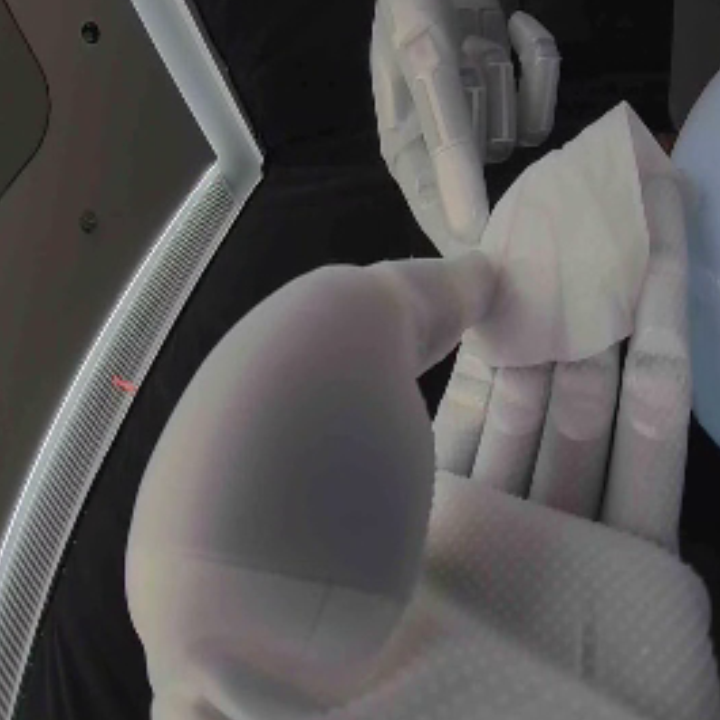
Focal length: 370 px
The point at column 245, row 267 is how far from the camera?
1.34 metres
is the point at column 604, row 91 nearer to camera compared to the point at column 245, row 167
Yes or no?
yes
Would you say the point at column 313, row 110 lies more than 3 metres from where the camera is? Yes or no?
no
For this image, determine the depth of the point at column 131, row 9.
0.95 metres
